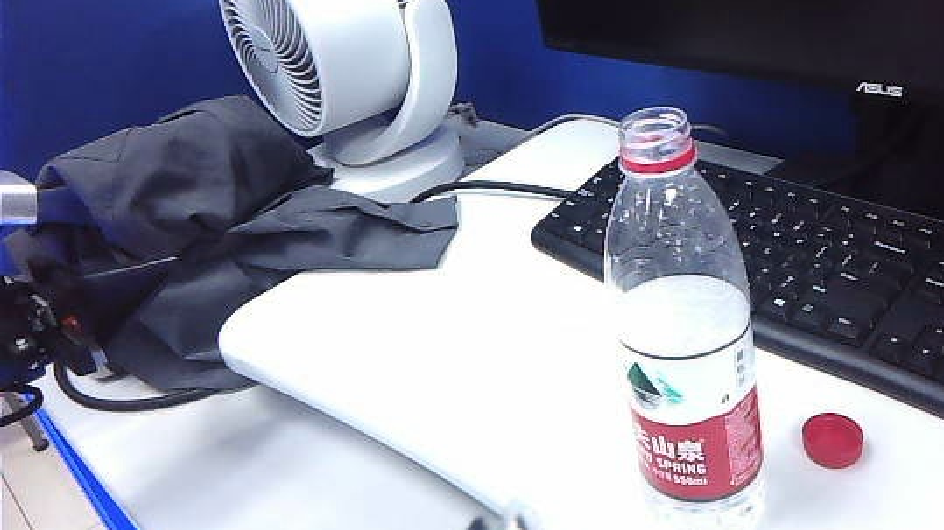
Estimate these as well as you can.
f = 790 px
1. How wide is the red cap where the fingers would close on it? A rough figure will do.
3 cm.
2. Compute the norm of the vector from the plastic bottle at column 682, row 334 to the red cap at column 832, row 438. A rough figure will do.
16 cm.
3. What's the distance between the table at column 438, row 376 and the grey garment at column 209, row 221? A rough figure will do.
26 cm.
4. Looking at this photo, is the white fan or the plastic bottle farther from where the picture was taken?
The white fan.
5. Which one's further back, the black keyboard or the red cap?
The black keyboard.
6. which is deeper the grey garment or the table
The grey garment.
